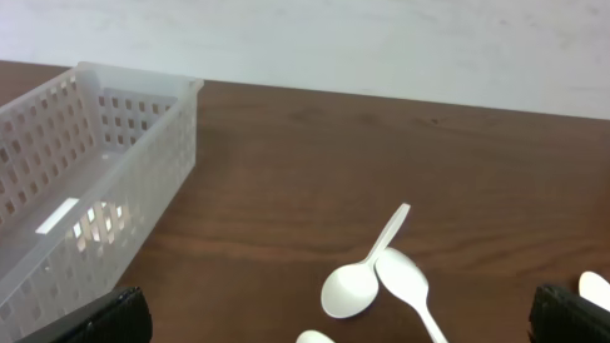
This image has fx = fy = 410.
(1) The distance from the gripper fingertips to the white basket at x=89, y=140 is what (inches)?
Solution: around 15.7 inches
